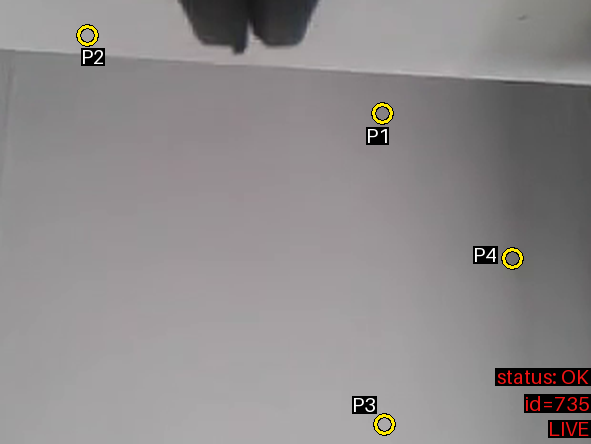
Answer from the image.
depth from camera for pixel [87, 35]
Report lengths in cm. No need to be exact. About 70 cm from the camera.
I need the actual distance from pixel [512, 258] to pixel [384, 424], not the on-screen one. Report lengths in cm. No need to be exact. That's roughly 26 cm.
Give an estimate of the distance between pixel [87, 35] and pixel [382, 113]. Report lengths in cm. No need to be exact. Estimated: 57 cm.
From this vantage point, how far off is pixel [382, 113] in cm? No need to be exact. The camera is 120 cm from pixel [382, 113].
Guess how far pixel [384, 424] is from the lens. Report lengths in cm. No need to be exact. Looks like 111 cm.
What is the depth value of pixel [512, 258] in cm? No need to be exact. It's about 117 cm away.
